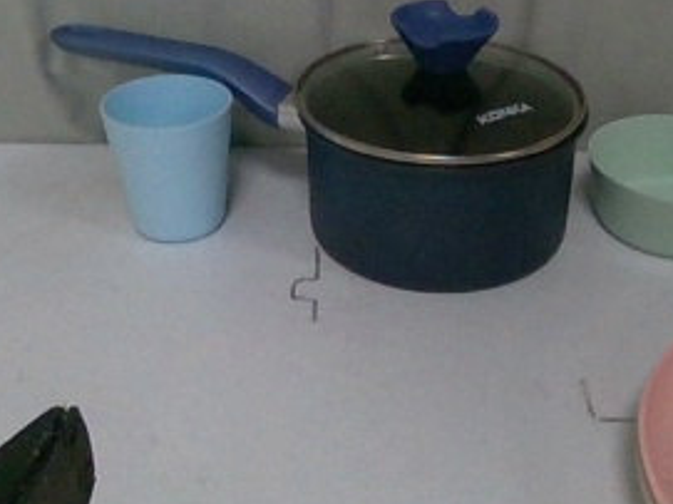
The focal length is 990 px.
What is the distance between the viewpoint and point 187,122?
0.62 metres

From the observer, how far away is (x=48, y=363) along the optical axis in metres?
0.52

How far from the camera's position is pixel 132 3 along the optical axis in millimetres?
634

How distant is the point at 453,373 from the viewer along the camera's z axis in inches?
19.93

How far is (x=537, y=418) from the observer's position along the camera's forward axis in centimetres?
47.4

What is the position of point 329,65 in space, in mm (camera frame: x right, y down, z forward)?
(-4, -110, 582)

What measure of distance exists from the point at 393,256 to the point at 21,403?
20.8 cm

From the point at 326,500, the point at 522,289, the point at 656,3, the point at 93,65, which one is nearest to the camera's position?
the point at 326,500

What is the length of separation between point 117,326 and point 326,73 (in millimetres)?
186

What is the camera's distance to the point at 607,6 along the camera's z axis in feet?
2.02

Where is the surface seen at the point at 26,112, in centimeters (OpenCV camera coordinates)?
(-21.8, -9.8, 70.4)

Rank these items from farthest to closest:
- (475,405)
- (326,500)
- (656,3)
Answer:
1. (656,3)
2. (475,405)
3. (326,500)

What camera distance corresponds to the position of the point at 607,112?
0.67 m

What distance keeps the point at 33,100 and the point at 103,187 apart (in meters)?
0.08

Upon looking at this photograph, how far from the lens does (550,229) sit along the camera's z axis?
0.57 meters

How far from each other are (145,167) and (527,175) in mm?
219

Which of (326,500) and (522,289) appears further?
(522,289)

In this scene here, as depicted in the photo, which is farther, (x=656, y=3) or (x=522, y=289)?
(x=656, y=3)

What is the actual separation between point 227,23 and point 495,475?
34.8cm

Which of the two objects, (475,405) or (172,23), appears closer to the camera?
(475,405)

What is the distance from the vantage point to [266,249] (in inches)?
23.92

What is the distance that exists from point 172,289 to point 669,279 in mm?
289

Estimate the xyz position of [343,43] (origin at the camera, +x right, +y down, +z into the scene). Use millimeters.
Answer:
(5, -137, 646)
